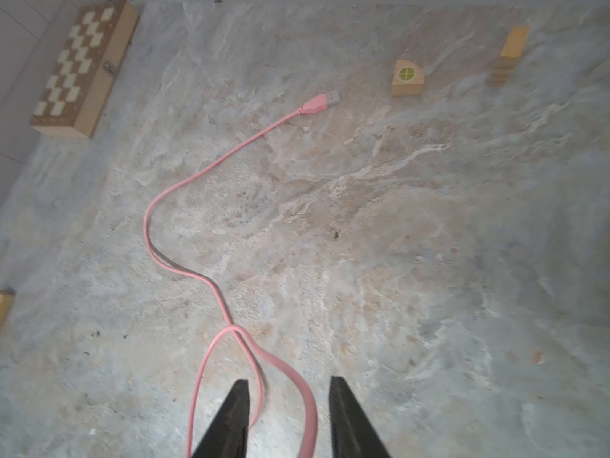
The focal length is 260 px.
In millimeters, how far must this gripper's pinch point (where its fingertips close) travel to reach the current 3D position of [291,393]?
165

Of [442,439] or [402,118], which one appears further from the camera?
[402,118]

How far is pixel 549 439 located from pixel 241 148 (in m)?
0.374

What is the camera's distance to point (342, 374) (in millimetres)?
225

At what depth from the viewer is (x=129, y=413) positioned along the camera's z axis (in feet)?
0.862

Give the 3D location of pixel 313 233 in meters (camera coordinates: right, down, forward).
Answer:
(0.008, 0.005, 0.271)

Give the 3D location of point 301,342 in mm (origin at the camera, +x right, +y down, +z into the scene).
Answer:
(-5, 103, 242)

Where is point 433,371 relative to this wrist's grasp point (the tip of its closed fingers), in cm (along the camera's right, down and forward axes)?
(11.2, 5.3, 12.0)

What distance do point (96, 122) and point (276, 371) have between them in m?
0.478

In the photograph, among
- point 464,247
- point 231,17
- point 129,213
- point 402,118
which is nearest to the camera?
point 464,247

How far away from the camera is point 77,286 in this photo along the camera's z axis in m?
0.334

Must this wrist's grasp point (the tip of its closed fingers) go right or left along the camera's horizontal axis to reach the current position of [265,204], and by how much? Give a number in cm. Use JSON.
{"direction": "left", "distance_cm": 4.0}

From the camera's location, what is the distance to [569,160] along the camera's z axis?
0.771 ft

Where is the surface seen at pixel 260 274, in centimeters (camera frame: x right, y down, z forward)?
(-4.9, 4.8, 27.3)

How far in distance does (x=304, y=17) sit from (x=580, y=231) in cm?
37.5

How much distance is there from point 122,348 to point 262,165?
0.265m

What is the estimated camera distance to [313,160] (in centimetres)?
29.7

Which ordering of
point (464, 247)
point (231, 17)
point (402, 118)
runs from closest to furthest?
point (464, 247), point (402, 118), point (231, 17)

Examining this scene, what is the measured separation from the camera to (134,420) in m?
0.259

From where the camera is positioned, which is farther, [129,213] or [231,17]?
[231,17]

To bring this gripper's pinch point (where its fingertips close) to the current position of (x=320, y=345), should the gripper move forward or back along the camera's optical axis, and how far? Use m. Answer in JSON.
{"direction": "forward", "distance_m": 0.147}

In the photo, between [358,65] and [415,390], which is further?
[358,65]

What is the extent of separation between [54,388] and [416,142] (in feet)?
1.681

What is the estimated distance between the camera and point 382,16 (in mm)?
331

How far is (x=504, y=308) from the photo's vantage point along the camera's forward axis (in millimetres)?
213

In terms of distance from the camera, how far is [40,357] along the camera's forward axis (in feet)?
1.037

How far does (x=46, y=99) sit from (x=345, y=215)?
55.3 cm
